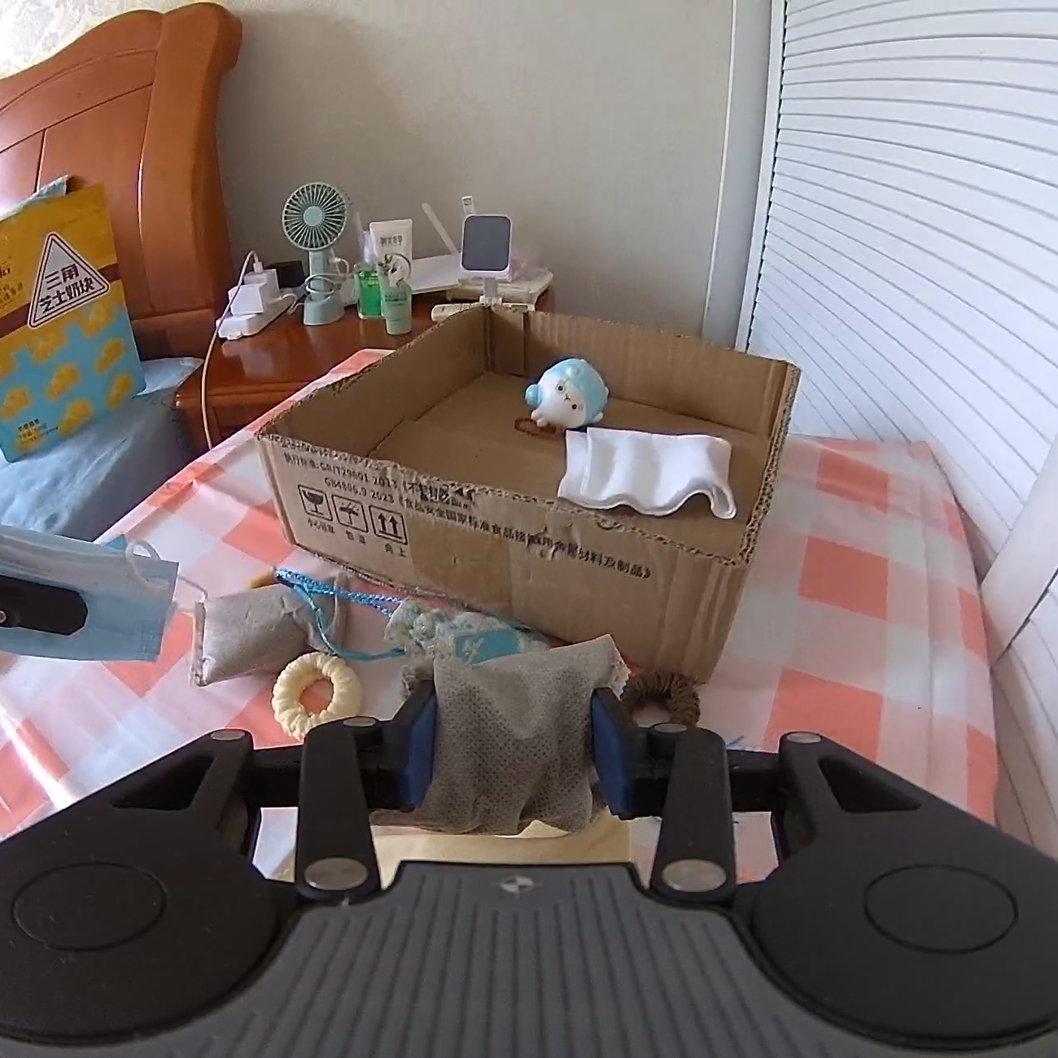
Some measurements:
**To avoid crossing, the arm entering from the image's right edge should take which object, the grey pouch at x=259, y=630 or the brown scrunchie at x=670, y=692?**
The brown scrunchie

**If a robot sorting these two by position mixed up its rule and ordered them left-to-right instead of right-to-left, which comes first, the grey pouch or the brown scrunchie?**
The grey pouch

